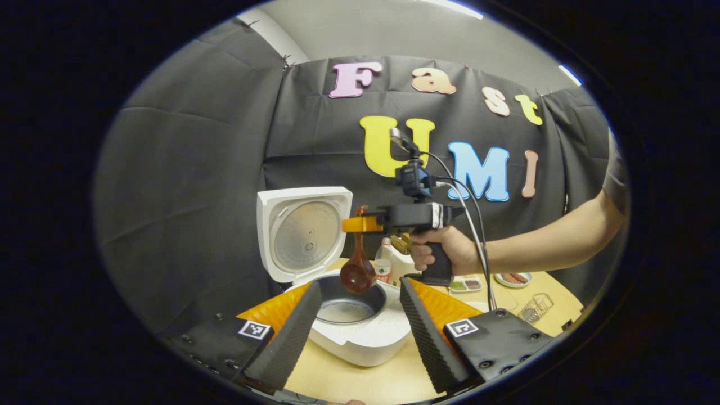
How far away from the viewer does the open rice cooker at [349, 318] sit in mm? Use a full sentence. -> The distance from the camera to the open rice cooker at [349, 318] is 422 mm.
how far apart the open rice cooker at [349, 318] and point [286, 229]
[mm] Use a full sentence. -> The Euclidean distance from the open rice cooker at [349, 318] to point [286, 229] measures 340 mm.
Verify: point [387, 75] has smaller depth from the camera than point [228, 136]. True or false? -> False.
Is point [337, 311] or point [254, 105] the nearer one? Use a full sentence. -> The nearer to the camera, of point [337, 311] and point [254, 105], is point [337, 311].
